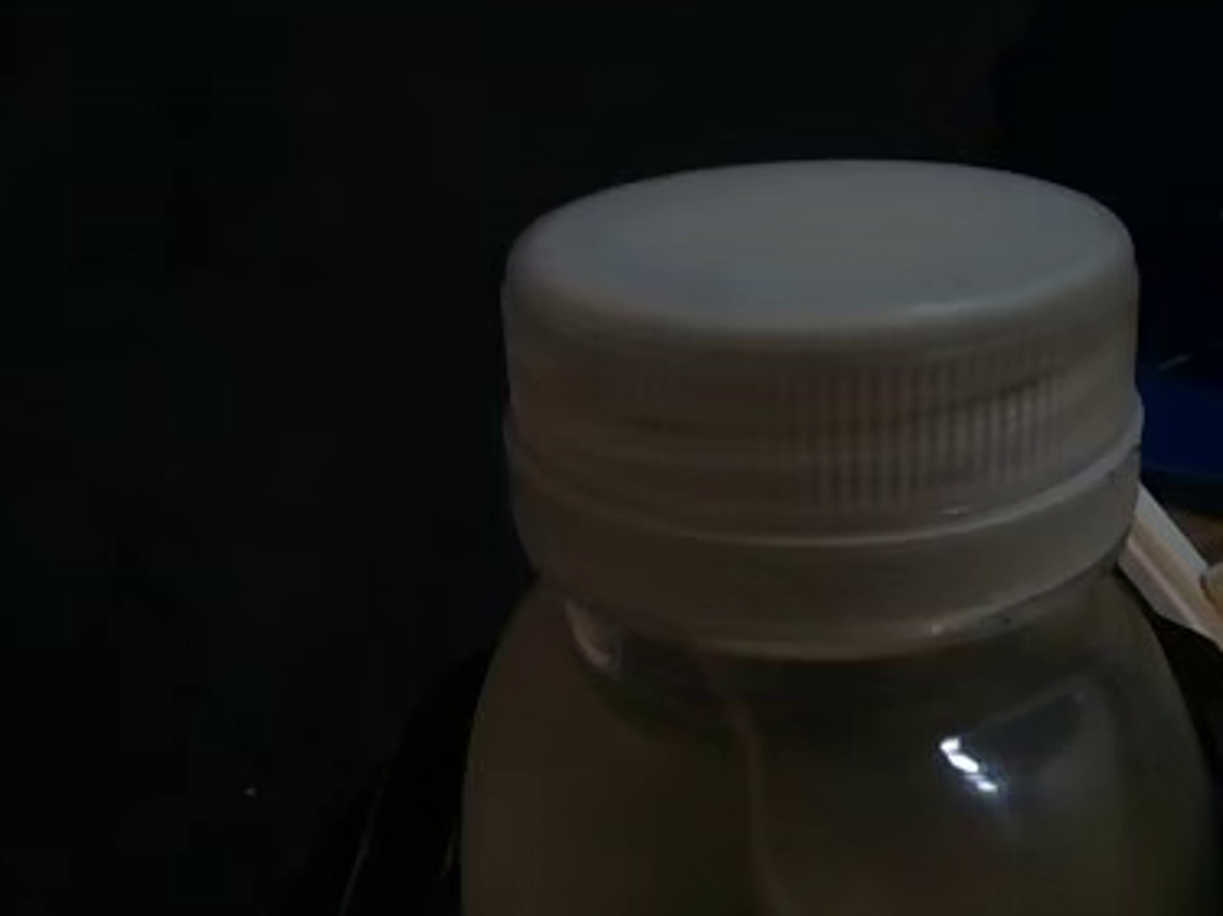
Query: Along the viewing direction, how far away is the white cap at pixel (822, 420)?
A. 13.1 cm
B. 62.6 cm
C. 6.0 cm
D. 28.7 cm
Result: C
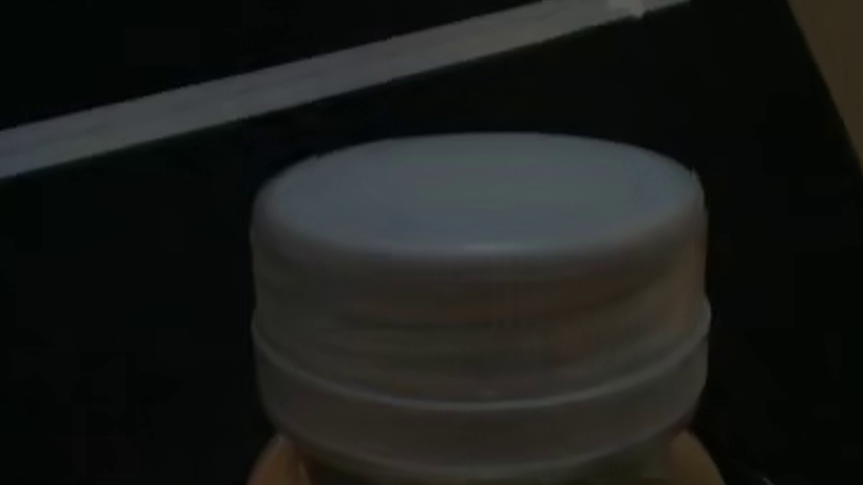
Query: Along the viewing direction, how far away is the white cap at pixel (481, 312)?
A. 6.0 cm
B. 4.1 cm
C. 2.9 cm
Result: A
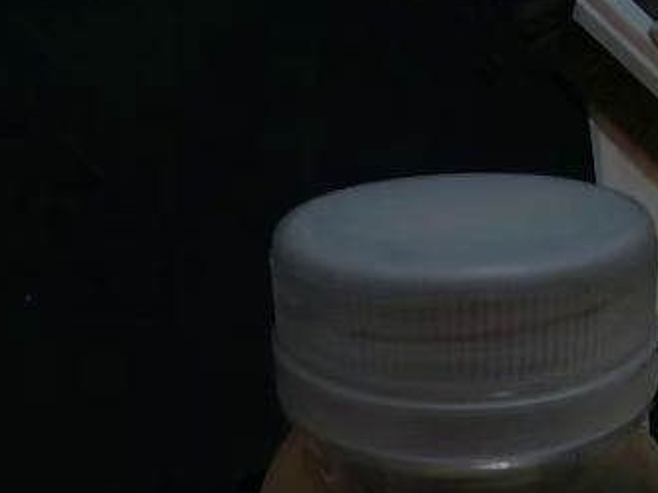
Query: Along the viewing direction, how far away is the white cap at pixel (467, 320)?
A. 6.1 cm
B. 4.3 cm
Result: A
